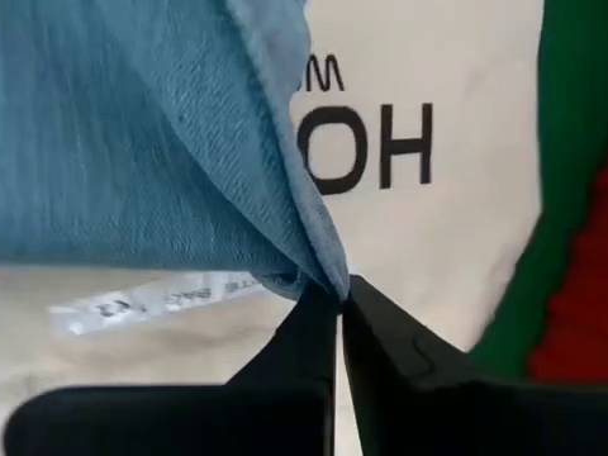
Prompt: closest to cam between pixel [233, 151] and the tote located at [395, 76]?
Response: pixel [233, 151]

Prompt: How far away does pixel [490, 341] sit from the point where this was shot in m? Number only.
Response: 0.210

Prompt: I'm trying to tell which is farther from the camera, pixel [590, 272] or pixel [23, 319].
Response: pixel [590, 272]

Prompt: How much distance separates the camera from pixel [288, 177] in m? Number only.
Response: 0.120

Prompt: Ranking pixel [240, 280] and pixel [402, 271] by distance from the camera, which comes out farther?
Response: pixel [402, 271]

Prompt: Find the distance between pixel [233, 151] and pixel [288, 177]. (in m) Number only.
Response: 0.018

